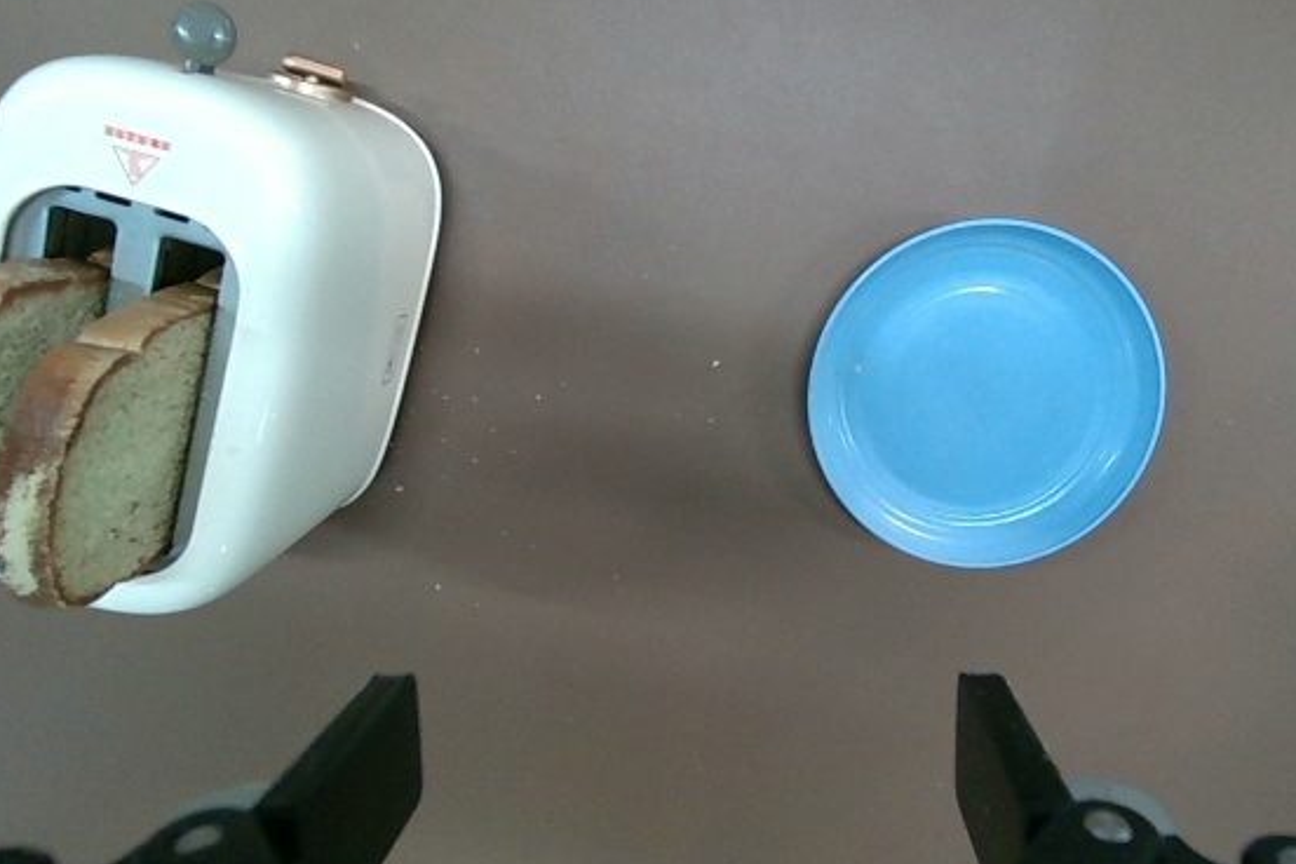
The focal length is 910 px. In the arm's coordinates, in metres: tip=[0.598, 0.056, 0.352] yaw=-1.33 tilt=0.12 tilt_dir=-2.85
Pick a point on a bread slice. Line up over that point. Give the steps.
Bread slice: at (88, 489)
Going straight down, the gripper lands at: (726, 323)
Offset right in the picture: about -0.213 m
Offset up in the picture: about -0.011 m
Picture right, in the arm's axes = (cos(yaw), sin(yaw)) = (cos(-1.33), sin(-1.33)) = (0.238, -0.971)
Picture up, in the arm's axes = (-sin(yaw), cos(yaw)) = (0.971, 0.238)
Move = offset right * picture right + offset up * picture up = -0.213 * (0.238, -0.971) + (-0.011) * (0.971, 0.238) = (-0.061, 0.204) m
Goal = tip + move = (0.598, 0.056) + (-0.061, 0.204) = (0.537, 0.260) m
Distance to move = sqrt((-0.061)^2 + 0.204^2) = 0.213 m
Already lined up (within 0.02 m)? 0.213 >= 0.02, so no
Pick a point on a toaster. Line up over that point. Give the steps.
Toaster: at (285, 184)
Going straight down, the gripper lands at: (726, 323)
Offset right in the picture: about -0.164 m
Offset up in the picture: about 0.089 m
Picture right, in the arm's axes = (cos(yaw), sin(yaw)) = (cos(-1.33), sin(-1.33)) = (0.238, -0.971)
Picture up, in the arm's axes = (-sin(yaw), cos(yaw)) = (0.971, 0.238)
Move = offset right * picture right + offset up * picture up = -0.164 * (0.238, -0.971) + 0.089 * (0.971, 0.238) = (0.047, 0.180) m
Goal = tip + move = (0.598, 0.056) + (0.047, 0.180) = (0.645, 0.236) m
Distance to move = sqrt(0.047^2 + 0.180^2) = 0.186 m
Already lined up (within 0.02 m)? 0.186 >= 0.02, so no
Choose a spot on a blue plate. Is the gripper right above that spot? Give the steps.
Blue plate: at (989, 362)
Going straight down, the gripper lands at: (726, 323)
Offset right in the picture: about 0.150 m
Offset up in the picture: about -0.025 m
Picture right, in the arm's axes = (cos(yaw), sin(yaw)) = (cos(-1.33), sin(-1.33)) = (0.238, -0.971)
Picture up, in the arm's axes = (-sin(yaw), cos(yaw)) = (0.971, 0.238)
Move = offset right * picture right + offset up * picture up = 0.150 * (0.238, -0.971) + (-0.025) * (0.971, 0.238) = (0.011, -0.152) m
Goal = tip + move = (0.598, 0.056) + (0.011, -0.152) = (0.609, -0.096) m
Distance to move = sqrt(0.011^2 + (-0.152)^2) = 0.152 m
Lined up (within 0.02 m)? 0.152 >= 0.02, so no
